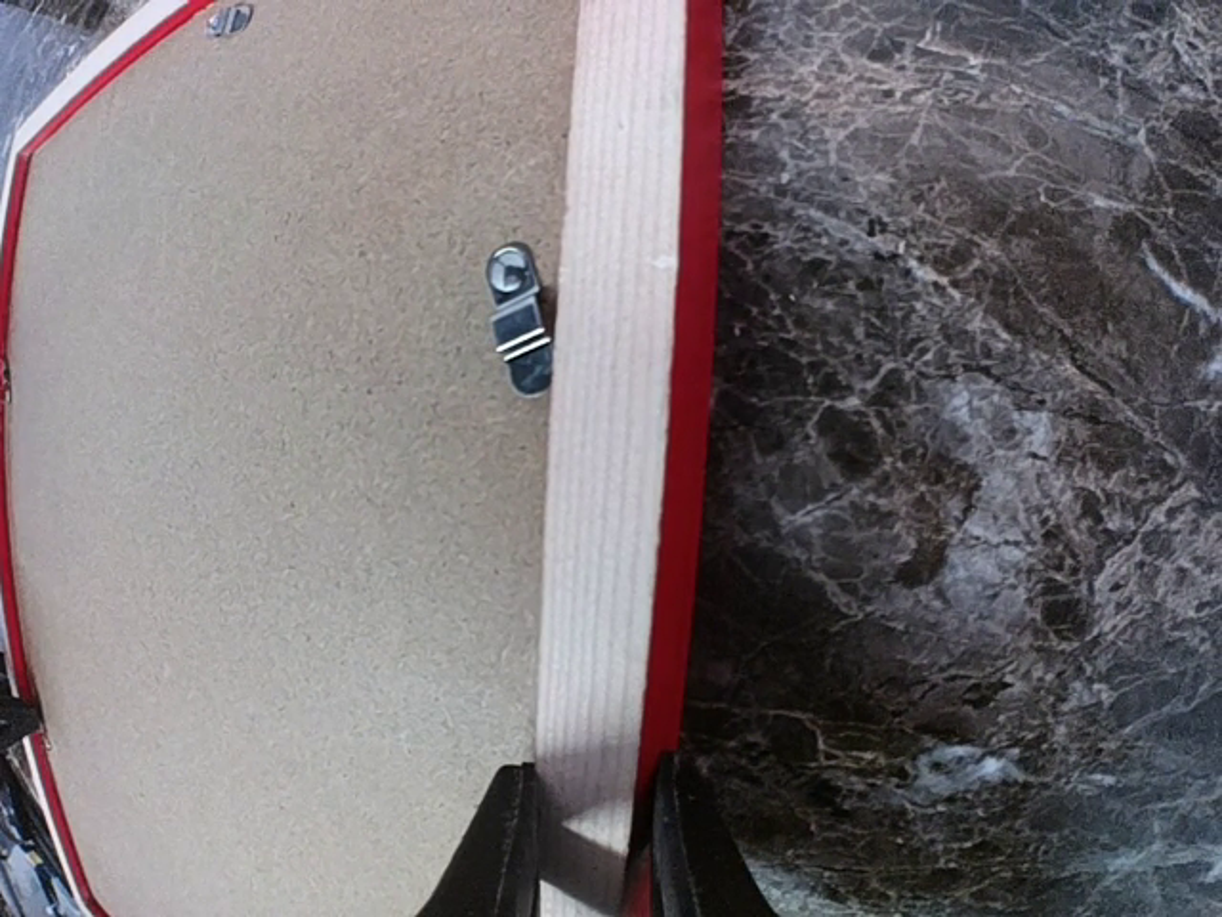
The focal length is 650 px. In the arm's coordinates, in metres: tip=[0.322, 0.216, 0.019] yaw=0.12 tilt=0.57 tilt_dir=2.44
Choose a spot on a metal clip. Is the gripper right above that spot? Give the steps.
Metal clip: pixel (524, 344)
Going straight down, the gripper lands at: (596, 791)
Gap right in the picture ≈ -0.012 m
Gap up in the picture ≈ 0.070 m
Picture right, in the arm's axes = (cos(yaw), sin(yaw)) = (cos(0.12), sin(0.12)) = (0.993, 0.120)
Picture up, in the arm's axes = (-sin(yaw), cos(yaw)) = (-0.120, 0.993)
Move = gap right × picture right + gap up × picture up = -0.012 × (0.993, 0.120) + 0.070 × (-0.120, 0.993) = (-0.020, 0.068) m
New position = tip + move = (0.322, 0.216) + (-0.020, 0.068) = (0.302, 0.284) m
Distance to move = √((-0.020)² + 0.068²) = 0.071 m
Lined up (within 0.02 m)? 0.071 ≥ 0.02, so no
